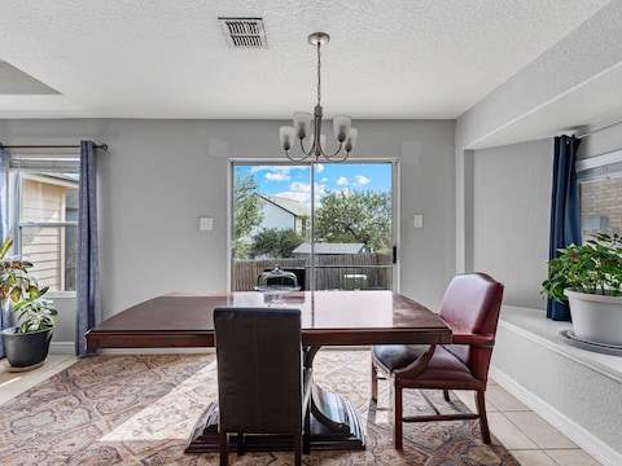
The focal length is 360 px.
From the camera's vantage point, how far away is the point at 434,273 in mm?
3677

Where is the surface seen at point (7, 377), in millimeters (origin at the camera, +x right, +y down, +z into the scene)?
(-2605, 1238, 3039)

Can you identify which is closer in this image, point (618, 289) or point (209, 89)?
point (618, 289)

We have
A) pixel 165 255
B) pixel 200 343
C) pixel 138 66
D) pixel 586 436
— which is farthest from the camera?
pixel 165 255

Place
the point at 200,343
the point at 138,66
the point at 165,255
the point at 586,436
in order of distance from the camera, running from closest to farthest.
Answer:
1. the point at 200,343
2. the point at 586,436
3. the point at 138,66
4. the point at 165,255

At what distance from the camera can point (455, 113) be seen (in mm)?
3472

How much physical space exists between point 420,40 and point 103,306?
145 inches

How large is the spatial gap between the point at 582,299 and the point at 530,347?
568mm

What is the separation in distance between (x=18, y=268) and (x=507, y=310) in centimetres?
447

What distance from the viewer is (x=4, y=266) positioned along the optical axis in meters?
3.24

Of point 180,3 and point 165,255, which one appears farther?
point 165,255

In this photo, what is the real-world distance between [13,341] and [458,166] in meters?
4.46

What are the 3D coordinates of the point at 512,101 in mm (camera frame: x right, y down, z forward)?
(1495, -977, 2646)

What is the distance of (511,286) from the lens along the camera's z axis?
3314 mm

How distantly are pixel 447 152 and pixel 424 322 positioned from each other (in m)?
2.46

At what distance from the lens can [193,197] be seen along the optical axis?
12.0ft

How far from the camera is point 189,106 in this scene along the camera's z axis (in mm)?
3294

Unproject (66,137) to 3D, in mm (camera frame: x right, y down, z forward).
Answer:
(-2494, -973, 3621)

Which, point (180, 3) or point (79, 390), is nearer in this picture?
point (180, 3)

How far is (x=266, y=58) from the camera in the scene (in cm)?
238

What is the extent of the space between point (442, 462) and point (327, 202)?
2.48 meters

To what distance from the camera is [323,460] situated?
1927 millimetres

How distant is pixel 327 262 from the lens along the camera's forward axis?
148 inches
